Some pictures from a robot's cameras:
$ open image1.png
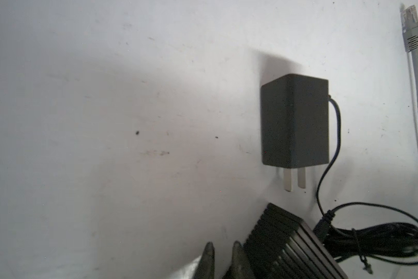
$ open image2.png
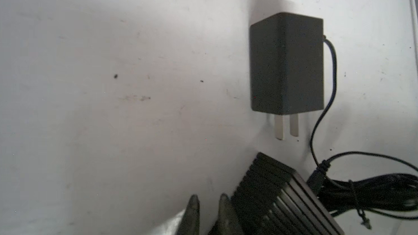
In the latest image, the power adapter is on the right.
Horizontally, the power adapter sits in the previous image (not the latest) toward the right.
